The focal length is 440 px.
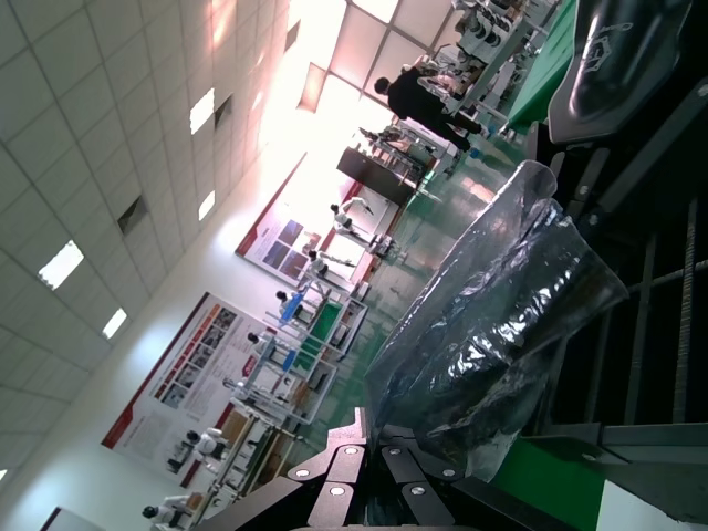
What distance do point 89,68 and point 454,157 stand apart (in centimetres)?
517.1

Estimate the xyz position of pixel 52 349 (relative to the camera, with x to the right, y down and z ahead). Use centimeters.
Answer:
(-409.9, 117.0, 589.4)

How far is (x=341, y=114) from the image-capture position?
9820mm

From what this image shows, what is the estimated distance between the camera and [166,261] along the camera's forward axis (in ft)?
26.742

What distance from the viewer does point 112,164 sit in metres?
4.981

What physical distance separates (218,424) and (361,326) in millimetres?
3206

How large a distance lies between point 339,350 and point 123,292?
369.0 cm

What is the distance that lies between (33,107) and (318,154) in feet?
23.252

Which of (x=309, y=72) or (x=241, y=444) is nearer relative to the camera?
(x=241, y=444)

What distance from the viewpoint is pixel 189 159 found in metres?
6.823

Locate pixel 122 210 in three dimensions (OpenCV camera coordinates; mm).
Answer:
(-3041, -705, 5729)

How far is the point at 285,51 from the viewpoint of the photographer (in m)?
8.180

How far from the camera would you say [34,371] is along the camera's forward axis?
18.949ft

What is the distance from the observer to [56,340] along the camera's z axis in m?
5.894

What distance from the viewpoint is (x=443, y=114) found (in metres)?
5.749

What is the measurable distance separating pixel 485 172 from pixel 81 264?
520.2 centimetres

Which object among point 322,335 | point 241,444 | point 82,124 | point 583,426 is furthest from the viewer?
point 322,335

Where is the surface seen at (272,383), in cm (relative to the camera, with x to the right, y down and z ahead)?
(-134.0, 204.1, 740.7)

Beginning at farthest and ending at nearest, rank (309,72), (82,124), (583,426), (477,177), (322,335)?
(309,72) → (322,335) → (477,177) → (82,124) → (583,426)

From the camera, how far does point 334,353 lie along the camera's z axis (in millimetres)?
7354

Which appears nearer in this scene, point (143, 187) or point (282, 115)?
point (143, 187)

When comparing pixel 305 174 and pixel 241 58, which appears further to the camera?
pixel 305 174

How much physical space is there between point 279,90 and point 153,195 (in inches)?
155.35
